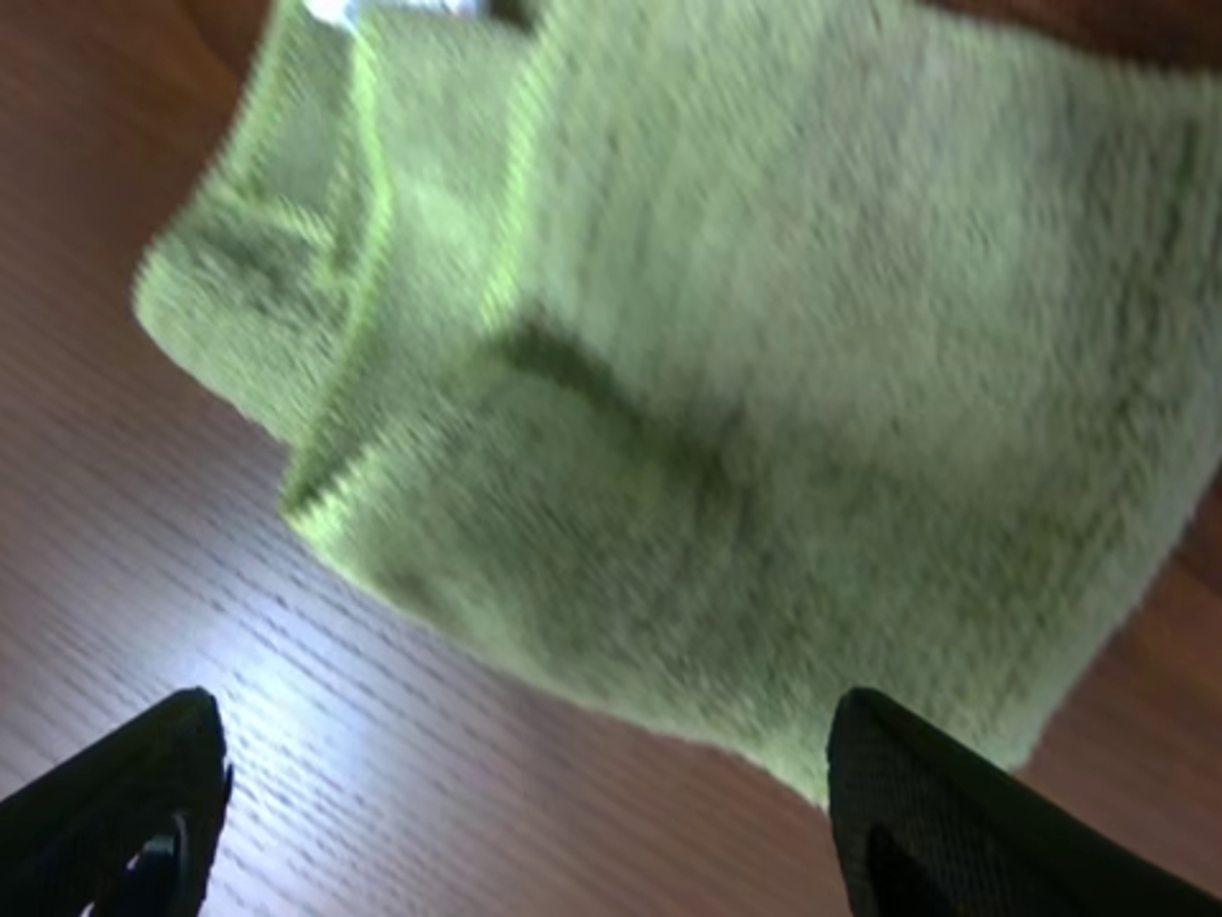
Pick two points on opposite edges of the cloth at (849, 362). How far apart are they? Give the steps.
Actual size ≈ 16.7 cm
Edge pixels: (245, 109), (1191, 506)
Size in pixels = √((1191 - 245)² + (506 - 109)²) = 1026 px
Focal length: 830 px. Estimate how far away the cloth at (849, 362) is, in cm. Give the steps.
Distance = focal length · actual size / size in pixels = 830 · 16.7 / 1026 = 13.5 cm
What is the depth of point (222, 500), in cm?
17.5
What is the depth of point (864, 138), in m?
0.113
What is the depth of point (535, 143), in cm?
12.5
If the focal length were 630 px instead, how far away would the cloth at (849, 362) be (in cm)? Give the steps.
Distance = focal length · actual size / size in pixels = 630 · 16.7 / 1026 = 10.3 cm
